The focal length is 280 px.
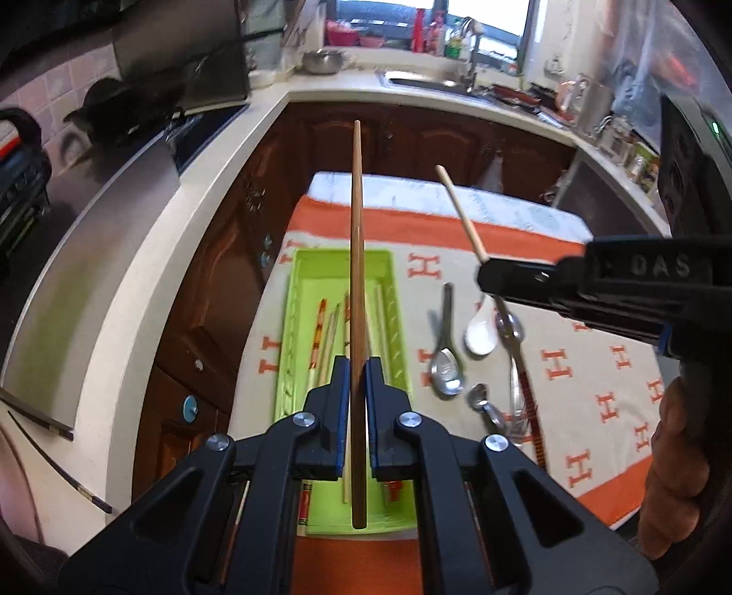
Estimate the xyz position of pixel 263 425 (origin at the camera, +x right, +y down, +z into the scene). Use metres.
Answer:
(-0.094, 0.135, 0.242)

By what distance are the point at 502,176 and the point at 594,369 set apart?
0.879 m

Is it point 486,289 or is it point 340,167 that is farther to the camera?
point 340,167

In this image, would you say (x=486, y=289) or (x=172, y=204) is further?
(x=172, y=204)

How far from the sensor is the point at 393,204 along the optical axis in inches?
19.20

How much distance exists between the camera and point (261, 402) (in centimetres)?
25.7

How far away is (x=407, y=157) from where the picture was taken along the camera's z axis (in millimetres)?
899

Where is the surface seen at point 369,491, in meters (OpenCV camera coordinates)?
(0.010, 0.188, 0.211)

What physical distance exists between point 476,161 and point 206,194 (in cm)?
92.7

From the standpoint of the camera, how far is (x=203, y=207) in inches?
12.47

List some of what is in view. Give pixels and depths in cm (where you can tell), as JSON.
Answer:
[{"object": "green tray", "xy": [392, 293], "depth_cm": 31.3}, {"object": "white counter", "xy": [152, 247], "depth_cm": 25.7}, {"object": "pale chopstick", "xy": [459, 213]}, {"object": "brown wooden chopstick", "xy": [356, 257], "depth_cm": 14.3}]

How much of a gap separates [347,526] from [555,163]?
4.186 ft

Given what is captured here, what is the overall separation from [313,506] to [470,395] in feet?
0.650

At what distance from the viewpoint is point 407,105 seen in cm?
74.8

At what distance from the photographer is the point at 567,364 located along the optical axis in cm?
30.2

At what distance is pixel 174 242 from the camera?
0.862 feet

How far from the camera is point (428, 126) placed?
2.637ft

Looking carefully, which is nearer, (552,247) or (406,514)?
(406,514)
